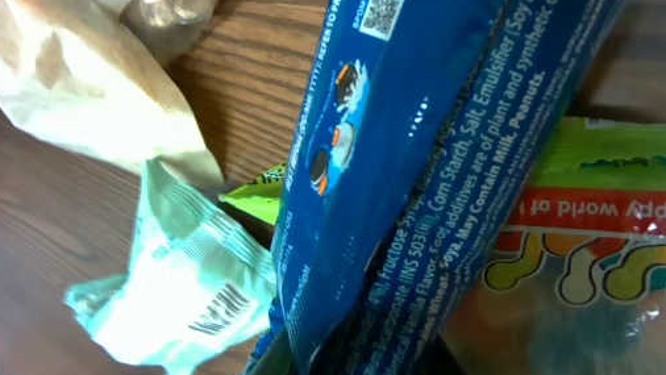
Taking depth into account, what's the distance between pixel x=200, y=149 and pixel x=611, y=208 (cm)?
Roughly 14.3 cm in a straight line.

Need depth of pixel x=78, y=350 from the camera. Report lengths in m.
It's about 0.348 m away.

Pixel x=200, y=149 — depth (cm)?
Close to 17.4 cm.

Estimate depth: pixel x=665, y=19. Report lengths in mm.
It's roughly 90 mm from the lens.

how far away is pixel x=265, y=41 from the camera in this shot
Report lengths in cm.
Approximately 15.8 cm.

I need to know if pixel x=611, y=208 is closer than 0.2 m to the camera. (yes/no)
Yes.

